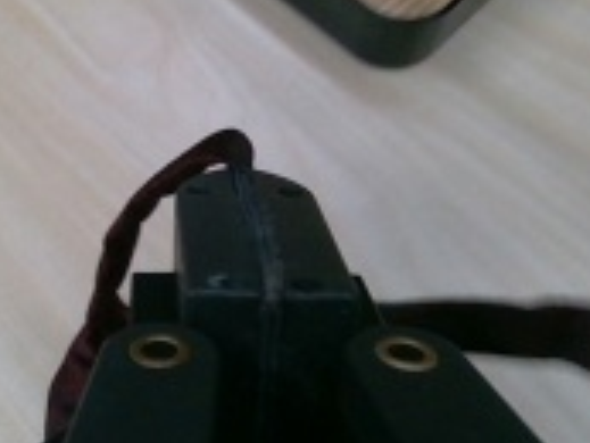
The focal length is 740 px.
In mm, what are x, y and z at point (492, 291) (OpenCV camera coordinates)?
(57, 20, 236)

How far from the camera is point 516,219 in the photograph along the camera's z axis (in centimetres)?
24.4

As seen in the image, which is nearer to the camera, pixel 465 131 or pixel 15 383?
pixel 15 383

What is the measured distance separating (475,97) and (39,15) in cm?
15.7

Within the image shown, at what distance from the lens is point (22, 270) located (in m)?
0.23

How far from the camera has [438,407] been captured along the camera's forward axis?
69 mm

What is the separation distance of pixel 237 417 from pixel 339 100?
7.30 inches

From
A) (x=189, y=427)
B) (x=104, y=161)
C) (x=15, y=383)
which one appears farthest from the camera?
(x=104, y=161)

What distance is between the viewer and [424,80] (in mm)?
259

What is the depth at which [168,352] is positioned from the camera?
0.07 m

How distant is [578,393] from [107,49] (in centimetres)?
18.4

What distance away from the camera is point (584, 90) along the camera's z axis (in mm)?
261

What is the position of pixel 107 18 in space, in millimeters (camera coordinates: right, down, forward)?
(-68, -74, 261)

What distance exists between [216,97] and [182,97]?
0.01 m

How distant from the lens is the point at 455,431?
0.07 metres

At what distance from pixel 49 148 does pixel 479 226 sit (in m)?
0.14

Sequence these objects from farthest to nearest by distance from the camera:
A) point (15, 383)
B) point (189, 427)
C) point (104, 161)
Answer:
point (104, 161), point (15, 383), point (189, 427)

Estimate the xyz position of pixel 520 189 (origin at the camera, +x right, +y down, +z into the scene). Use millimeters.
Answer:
(69, -11, 247)

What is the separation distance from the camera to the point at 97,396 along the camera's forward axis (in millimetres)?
64

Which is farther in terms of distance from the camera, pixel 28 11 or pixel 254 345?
pixel 28 11

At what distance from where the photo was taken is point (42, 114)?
0.25 m

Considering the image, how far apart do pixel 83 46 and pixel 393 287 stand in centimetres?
13.6

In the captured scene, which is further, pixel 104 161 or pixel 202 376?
pixel 104 161
